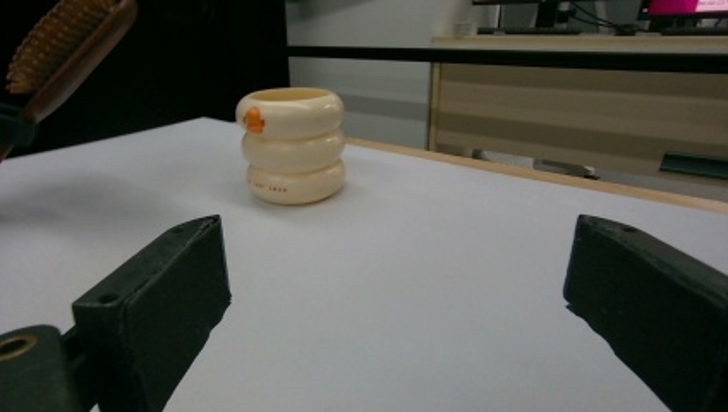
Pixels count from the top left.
Question: camera to the surface at <529, 81> distance pls
A) 0.374 m
B) 1.317 m
C) 2.472 m
D) 0.702 m
Answer: B) 1.317 m

Question: does the camera sit more than 0.5 m from the surface at <524, 42>
A) No
B) Yes
Answer: B) Yes

Question: depth of the cream ringed cup at <292, 146>
A) 0.507 m
B) 0.338 m
Answer: B) 0.338 m

Question: The surface at <436, 131> — depth?
A) 1.583 m
B) 3.562 m
C) 2.375 m
D) 5.342 m
Answer: A) 1.583 m

Question: The surface at <572, 78> or the surface at <502, 380>: which one is nearer the camera?
A) the surface at <572, 78>
B) the surface at <502, 380>
Answer: B) the surface at <502, 380>

